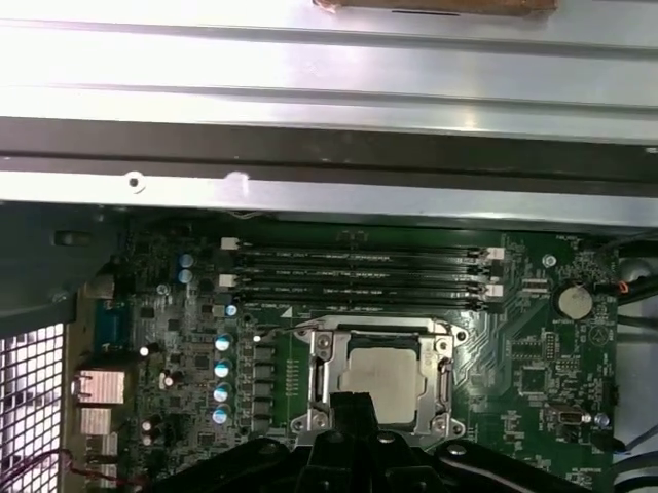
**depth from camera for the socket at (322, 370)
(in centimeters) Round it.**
23 centimeters

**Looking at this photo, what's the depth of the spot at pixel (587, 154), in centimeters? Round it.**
9 centimeters

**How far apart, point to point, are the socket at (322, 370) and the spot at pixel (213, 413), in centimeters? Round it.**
7 centimeters

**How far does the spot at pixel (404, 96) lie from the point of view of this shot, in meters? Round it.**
0.27 meters

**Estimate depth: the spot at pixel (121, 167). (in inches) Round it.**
4 inches

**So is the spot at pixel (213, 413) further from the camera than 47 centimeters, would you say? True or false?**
false

